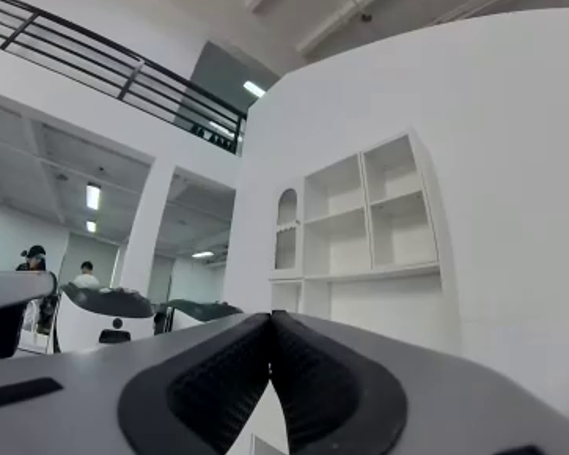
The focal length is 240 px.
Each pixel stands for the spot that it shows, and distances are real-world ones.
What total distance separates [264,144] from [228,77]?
263.3cm

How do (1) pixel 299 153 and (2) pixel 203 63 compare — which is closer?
(1) pixel 299 153

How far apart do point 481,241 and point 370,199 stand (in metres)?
0.540

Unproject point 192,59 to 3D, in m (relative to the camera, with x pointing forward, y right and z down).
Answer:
(2.860, -1.371, -2.488)

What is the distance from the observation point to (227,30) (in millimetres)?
3170

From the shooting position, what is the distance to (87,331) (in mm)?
913

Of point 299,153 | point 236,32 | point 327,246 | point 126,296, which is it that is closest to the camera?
point 126,296

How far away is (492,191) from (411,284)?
0.571m

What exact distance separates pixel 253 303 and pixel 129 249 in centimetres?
114.4

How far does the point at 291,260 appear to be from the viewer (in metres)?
1.372

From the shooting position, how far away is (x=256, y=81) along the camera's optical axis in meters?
4.041

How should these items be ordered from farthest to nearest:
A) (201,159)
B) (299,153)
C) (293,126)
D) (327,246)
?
1. (201,159)
2. (293,126)
3. (299,153)
4. (327,246)

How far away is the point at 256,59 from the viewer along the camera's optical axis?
352.3 cm

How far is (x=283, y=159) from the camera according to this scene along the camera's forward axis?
2109mm

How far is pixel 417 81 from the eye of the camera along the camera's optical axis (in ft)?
4.072

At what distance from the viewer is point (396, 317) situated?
1.096 metres

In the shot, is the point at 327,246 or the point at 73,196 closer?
the point at 327,246

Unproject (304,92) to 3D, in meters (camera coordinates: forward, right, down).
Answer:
(2.157, 0.211, -1.358)

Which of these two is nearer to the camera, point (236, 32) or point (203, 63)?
point (236, 32)

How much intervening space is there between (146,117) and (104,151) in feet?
2.818

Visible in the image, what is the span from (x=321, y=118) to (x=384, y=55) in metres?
0.718

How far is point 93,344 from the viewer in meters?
0.923

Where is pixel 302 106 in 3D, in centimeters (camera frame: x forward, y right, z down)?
(210.9, 18.5, -116.6)
